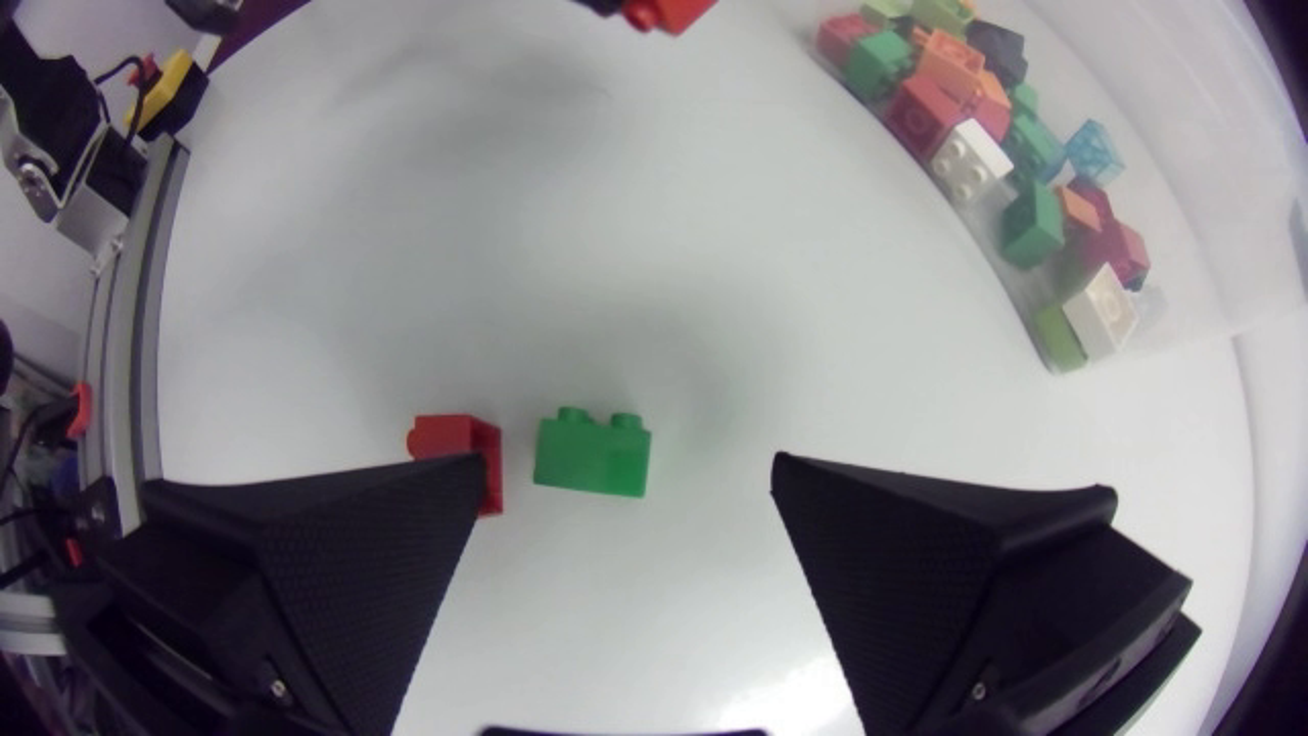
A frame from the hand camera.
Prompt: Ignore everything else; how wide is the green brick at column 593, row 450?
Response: 0.020 meters

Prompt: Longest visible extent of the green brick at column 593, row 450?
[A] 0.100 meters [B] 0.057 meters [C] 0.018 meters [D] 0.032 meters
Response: D

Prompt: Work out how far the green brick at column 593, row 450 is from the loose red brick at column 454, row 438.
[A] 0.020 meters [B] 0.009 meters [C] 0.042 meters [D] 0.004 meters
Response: C

